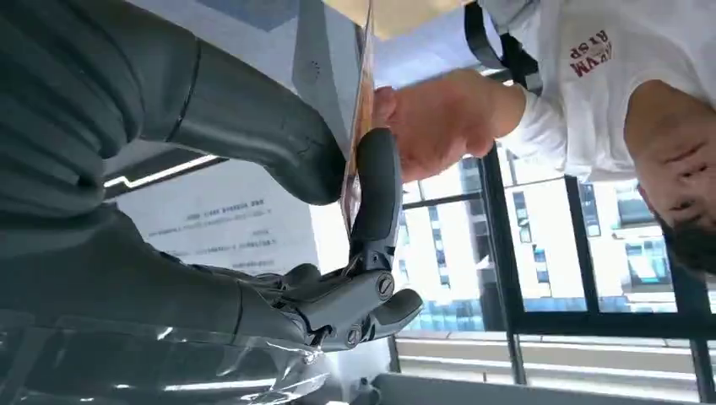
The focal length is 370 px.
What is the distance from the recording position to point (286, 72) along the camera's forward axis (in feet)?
8.537

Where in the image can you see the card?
(365, 101)
